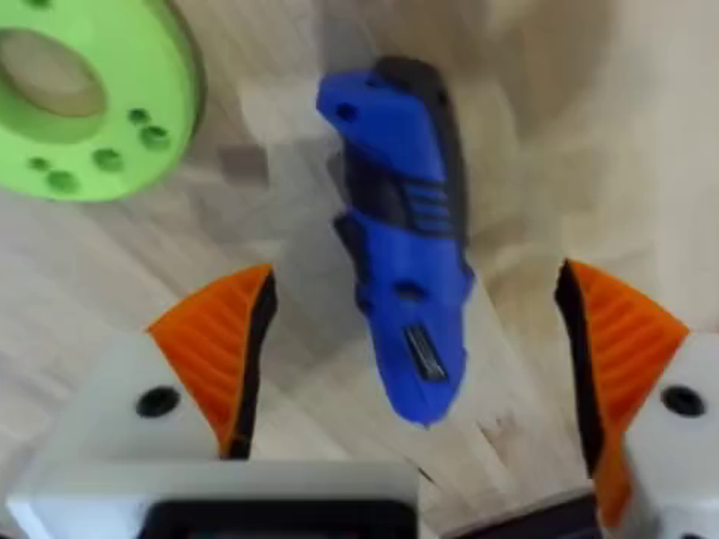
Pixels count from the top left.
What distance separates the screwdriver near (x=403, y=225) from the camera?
approximately 209 millimetres
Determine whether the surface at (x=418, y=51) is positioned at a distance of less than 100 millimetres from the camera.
no
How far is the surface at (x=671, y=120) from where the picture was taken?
approximately 226 millimetres
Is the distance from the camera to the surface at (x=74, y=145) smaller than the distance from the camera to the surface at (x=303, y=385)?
yes
